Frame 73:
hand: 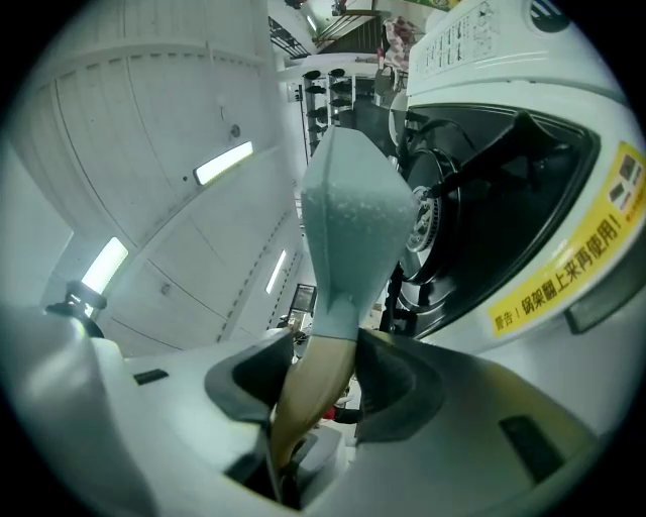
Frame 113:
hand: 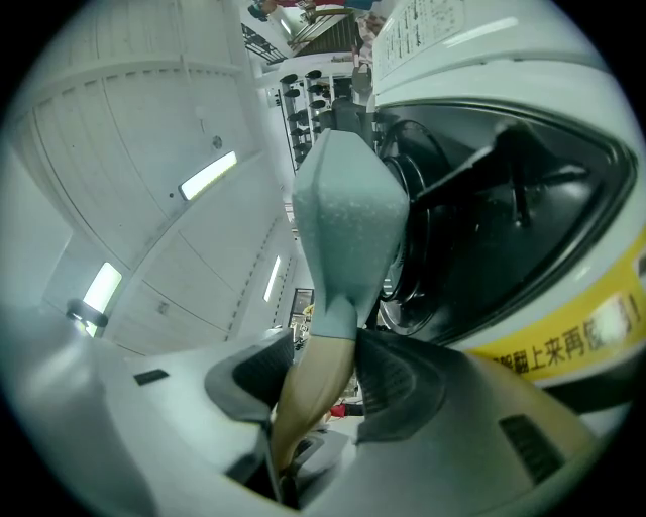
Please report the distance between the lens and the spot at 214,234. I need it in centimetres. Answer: 204.3 centimeters
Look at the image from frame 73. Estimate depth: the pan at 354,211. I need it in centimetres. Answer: 7.0 centimeters
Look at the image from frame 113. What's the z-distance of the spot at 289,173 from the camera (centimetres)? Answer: 682.1 centimeters
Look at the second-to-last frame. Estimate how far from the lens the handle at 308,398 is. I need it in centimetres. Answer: 6.8 centimeters
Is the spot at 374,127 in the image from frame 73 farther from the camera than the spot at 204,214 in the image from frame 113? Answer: no
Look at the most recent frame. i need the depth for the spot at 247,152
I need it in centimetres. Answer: 259.9 centimeters
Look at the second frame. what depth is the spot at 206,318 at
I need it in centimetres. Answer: 184.7 centimeters
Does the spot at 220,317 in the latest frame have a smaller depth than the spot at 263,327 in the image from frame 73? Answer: yes
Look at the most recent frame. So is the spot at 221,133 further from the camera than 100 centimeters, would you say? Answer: yes
